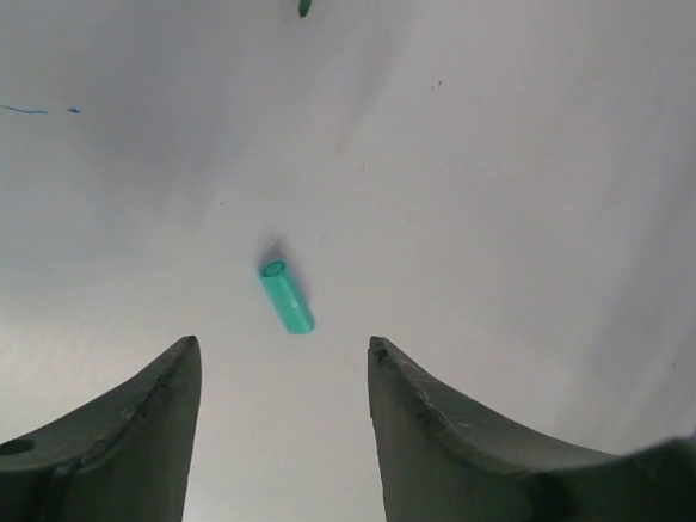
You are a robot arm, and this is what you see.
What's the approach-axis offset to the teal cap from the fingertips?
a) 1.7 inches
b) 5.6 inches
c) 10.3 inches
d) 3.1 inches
a) 1.7 inches
